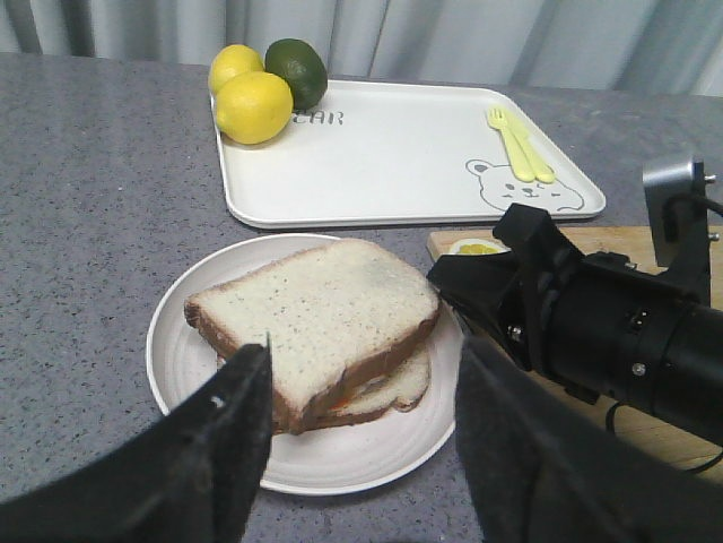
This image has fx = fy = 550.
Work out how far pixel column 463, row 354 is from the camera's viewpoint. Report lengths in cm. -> Pixel column 463, row 354 lies at roughly 11.1cm from the camera.
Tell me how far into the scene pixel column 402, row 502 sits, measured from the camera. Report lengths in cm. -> The estimated depth of pixel column 402, row 502 from the camera is 30.3cm.
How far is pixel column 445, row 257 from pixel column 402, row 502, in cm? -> Between pixel column 445, row 257 and pixel column 402, row 502, the distance is 14.4cm.
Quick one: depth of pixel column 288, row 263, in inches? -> The distance between the lens and pixel column 288, row 263 is 14.4in.
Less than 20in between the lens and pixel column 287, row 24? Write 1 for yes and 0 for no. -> 0
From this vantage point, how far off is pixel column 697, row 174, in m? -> The z-distance from the camera to pixel column 697, row 174 is 0.285m.
